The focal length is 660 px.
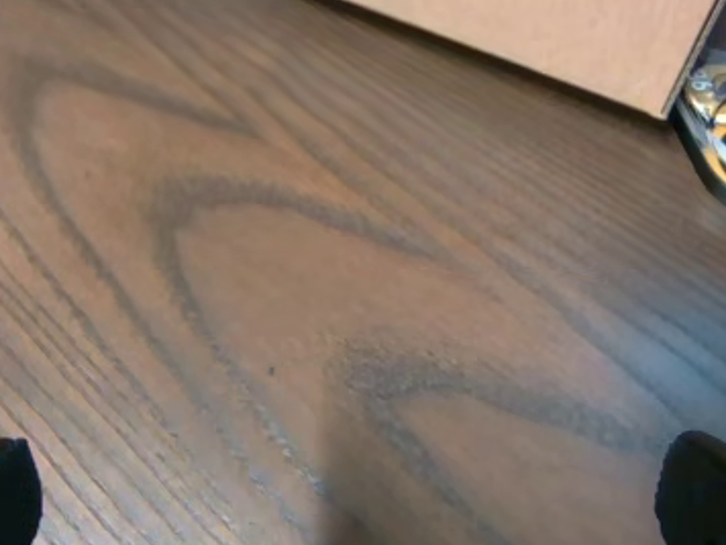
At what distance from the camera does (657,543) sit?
0.583 feet

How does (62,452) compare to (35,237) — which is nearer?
(62,452)

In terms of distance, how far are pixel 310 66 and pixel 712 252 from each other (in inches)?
6.38

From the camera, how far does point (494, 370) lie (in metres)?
0.20

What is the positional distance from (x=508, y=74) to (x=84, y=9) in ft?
0.61

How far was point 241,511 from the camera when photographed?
182mm

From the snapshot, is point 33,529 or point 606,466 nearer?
point 33,529

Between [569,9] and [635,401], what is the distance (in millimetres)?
127

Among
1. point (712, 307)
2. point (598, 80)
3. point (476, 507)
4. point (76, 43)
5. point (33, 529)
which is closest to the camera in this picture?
point (33, 529)

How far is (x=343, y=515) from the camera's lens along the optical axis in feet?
0.60

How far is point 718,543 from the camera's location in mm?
81

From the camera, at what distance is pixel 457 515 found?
7.15 inches

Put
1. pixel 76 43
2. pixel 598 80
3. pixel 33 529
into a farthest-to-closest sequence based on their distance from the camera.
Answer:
pixel 76 43
pixel 598 80
pixel 33 529

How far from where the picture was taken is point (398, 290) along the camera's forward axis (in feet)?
0.70

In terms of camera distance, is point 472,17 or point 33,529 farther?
point 472,17

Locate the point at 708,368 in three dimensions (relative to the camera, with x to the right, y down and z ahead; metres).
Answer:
(0.103, 0.028, 0.200)

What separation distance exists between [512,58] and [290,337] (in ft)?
0.43

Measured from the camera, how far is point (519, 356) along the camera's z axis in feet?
0.67

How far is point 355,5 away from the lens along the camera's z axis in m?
0.26

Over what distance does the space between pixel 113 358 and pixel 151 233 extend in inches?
1.81

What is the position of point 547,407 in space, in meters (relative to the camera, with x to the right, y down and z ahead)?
(0.053, 0.039, 0.196)

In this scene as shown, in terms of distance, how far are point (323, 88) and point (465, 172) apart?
6.7 centimetres

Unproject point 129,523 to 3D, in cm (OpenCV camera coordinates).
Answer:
(-6.4, 6.8, 18.1)
